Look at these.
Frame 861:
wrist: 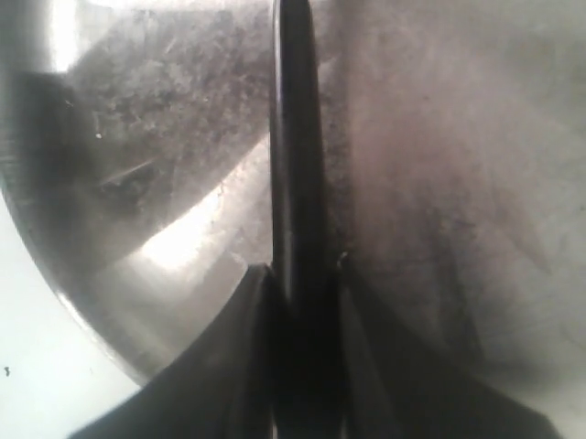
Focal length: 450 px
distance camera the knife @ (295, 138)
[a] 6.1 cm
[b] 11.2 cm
[b]
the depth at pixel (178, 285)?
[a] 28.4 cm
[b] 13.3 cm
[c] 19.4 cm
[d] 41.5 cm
[b]
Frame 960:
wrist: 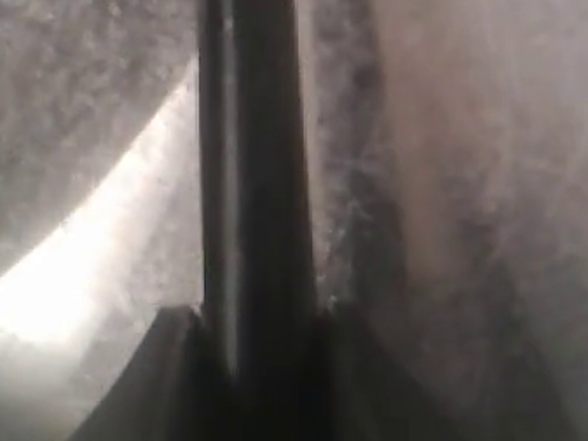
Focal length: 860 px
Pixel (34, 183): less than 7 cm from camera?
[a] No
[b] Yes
[a]
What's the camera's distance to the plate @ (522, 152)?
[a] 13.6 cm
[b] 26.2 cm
[a]
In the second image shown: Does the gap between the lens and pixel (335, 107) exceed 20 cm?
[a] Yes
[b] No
[b]
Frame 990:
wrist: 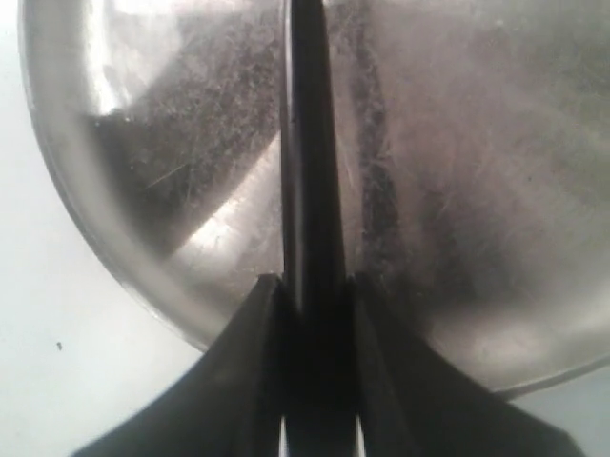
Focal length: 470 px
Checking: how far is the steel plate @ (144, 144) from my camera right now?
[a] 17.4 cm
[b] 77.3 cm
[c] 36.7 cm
[a]
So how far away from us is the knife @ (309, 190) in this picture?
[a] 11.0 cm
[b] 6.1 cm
[a]
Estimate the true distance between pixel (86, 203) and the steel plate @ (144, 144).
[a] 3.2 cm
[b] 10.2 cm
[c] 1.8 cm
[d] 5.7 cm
[a]
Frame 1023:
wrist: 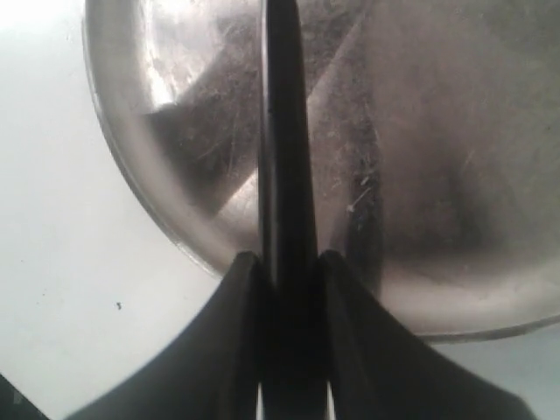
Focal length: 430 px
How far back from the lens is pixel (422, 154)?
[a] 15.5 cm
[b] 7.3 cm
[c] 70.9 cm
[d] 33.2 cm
[a]
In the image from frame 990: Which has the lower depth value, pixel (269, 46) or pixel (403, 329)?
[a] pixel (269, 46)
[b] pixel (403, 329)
[b]
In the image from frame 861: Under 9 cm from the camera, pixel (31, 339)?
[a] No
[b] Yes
[a]
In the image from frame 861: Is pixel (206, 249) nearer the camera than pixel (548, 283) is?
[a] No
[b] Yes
[a]
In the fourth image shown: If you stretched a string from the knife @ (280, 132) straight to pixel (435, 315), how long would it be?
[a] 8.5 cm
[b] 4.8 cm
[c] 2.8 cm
[a]
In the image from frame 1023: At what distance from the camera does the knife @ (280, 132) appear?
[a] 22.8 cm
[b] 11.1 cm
[b]
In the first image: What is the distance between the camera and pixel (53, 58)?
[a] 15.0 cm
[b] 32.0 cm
[a]
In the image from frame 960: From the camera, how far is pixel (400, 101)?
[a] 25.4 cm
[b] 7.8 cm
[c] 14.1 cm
[c]
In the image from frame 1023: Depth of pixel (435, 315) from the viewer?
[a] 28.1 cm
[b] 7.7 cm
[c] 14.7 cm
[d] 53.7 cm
[c]
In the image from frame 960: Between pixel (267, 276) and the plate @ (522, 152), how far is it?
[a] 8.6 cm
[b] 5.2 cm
[b]
